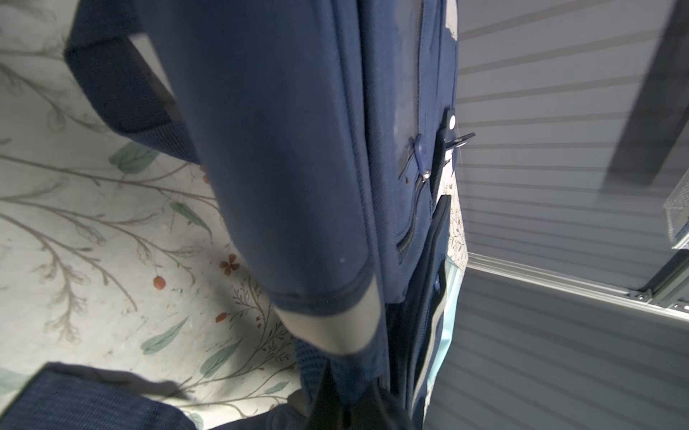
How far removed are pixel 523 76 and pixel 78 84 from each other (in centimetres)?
55.6

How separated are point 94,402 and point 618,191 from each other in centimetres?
76.4

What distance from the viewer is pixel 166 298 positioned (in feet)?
0.476

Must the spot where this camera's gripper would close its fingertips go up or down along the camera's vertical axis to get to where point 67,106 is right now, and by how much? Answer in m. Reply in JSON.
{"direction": "up", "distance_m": 0.096}

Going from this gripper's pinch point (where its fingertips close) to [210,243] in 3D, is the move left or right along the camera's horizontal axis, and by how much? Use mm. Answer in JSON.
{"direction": "left", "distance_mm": 89}

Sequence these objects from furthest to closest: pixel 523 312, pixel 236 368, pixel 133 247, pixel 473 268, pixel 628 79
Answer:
pixel 473 268 → pixel 523 312 → pixel 628 79 → pixel 236 368 → pixel 133 247

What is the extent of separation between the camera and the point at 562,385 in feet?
2.024

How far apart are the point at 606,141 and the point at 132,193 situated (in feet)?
2.147

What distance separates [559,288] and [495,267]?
171mm

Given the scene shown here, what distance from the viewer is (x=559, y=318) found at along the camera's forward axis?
0.692 m

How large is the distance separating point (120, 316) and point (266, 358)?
0.384 feet

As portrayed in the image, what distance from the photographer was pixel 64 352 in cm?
11.5

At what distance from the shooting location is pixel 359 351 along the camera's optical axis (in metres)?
0.069

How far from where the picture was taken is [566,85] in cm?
39.6

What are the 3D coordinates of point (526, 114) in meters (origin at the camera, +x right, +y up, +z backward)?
(0.346, 0.177, -0.457)

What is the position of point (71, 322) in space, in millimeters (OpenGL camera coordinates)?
(-131, -49, -115)

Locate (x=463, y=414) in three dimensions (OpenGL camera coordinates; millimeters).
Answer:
(329, -518, -665)

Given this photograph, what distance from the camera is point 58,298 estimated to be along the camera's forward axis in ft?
0.365

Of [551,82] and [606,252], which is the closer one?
[551,82]

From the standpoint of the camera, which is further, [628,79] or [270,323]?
[628,79]

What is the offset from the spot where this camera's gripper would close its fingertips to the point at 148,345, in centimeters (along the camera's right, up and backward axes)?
(-11.4, -2.1, -4.7)

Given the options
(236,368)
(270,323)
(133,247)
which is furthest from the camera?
(270,323)

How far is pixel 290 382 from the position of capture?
23.6 centimetres

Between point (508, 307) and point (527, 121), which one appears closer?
point (527, 121)

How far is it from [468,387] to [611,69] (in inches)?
29.47

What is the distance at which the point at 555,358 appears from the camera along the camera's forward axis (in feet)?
2.134

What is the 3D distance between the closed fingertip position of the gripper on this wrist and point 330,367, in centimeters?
2.2
